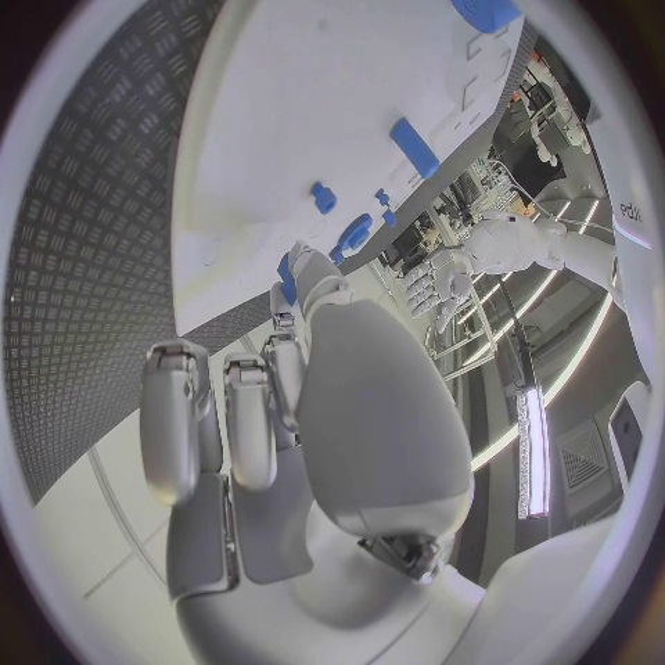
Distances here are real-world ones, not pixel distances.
how far pixel [272, 241] from pixel [194, 335]
Answer: About 5.3 in
What distance is pixel [272, 241] from the camera at?
Answer: About 5.6 in
Hey, which is nearer the camera, pixel [200, 212] or pixel [349, 241]?
Answer: Pixel [200, 212]
Not the pixel distance, the real one: how far is pixel [191, 291] from pixel [200, 212]?
Answer: About 2.5 in
